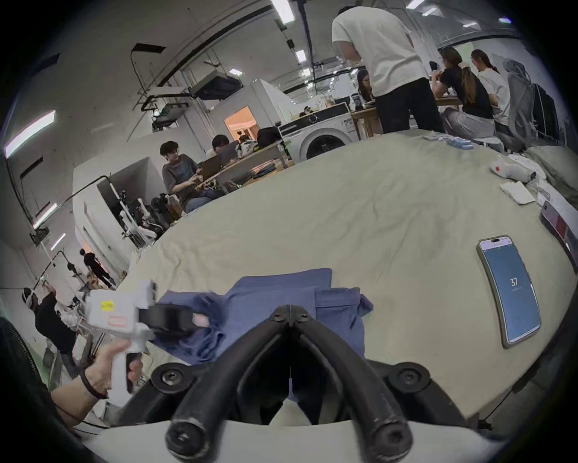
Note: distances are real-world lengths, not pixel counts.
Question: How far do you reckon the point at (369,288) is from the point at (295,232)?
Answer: 20.8 cm

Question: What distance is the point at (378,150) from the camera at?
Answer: 62.9 cm

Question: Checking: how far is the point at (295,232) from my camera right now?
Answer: 37.0 cm

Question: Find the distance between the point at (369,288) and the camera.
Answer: 19.4 cm

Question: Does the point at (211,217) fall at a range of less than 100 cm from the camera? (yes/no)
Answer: Yes

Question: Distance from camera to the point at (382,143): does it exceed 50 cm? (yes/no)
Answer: Yes

